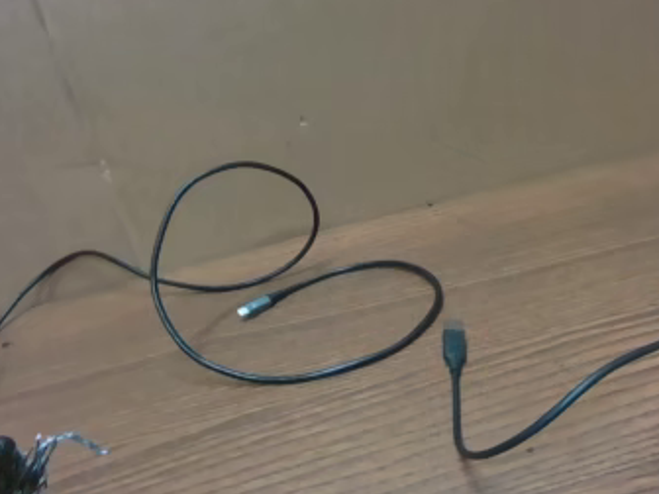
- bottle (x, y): not visible
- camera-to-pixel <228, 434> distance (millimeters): 400
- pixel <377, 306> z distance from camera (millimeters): 489
